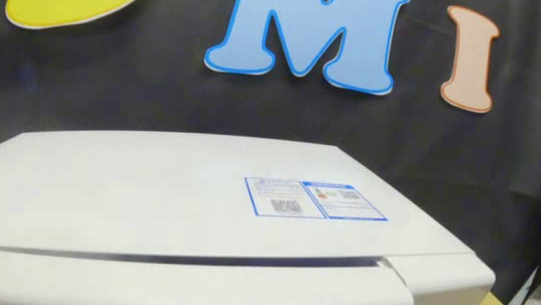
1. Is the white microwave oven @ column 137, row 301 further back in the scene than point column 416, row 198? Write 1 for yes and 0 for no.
0
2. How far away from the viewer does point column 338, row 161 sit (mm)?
313 millimeters
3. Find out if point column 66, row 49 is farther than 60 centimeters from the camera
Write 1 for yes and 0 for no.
0
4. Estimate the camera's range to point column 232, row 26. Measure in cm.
51.1 centimeters
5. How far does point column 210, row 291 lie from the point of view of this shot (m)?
0.104 meters
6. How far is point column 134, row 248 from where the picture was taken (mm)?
121 millimeters
